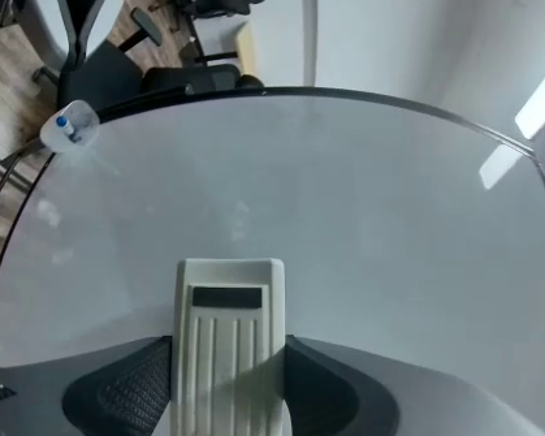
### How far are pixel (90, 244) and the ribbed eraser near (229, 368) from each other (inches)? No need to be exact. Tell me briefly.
Best guess: 8 inches.

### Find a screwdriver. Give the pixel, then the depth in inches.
I can't spot any screwdriver.

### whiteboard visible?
Yes

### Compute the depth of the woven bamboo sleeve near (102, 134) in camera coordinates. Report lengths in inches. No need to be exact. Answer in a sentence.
This image doesn't seem to have a woven bamboo sleeve in it.

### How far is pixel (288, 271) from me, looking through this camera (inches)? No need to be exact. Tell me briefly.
5 inches.

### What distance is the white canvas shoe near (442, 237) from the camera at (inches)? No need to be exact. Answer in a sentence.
I can't tell, because I don't see any white canvas shoe.

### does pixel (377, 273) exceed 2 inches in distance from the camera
Yes

